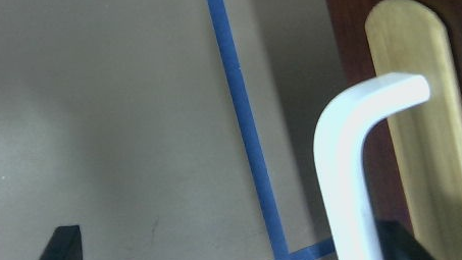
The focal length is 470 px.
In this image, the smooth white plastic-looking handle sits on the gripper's right.
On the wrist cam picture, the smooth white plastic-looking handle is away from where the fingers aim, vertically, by 5.0 cm up.
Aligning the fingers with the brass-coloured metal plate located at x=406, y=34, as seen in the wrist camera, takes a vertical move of 6.8 cm up.
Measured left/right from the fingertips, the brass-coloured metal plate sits 5.2 cm to the right.
